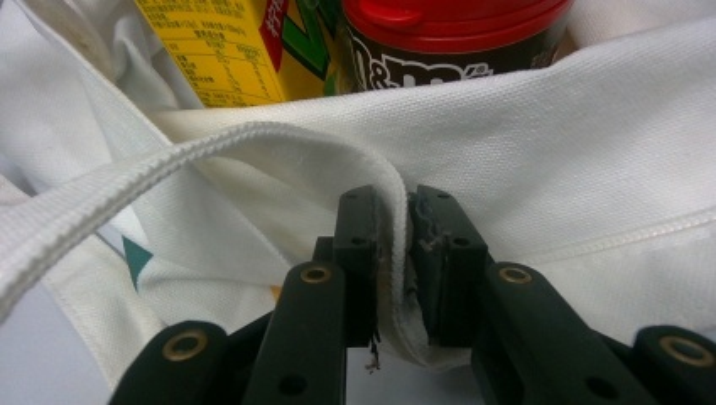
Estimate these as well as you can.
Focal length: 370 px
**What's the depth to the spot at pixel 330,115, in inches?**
3.5 in from the camera.

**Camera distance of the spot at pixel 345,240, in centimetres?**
Close to 7.4 cm.

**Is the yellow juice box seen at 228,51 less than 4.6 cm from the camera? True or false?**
false

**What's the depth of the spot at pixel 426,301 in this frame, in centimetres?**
Around 8.0 cm.

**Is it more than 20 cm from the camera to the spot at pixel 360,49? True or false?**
false

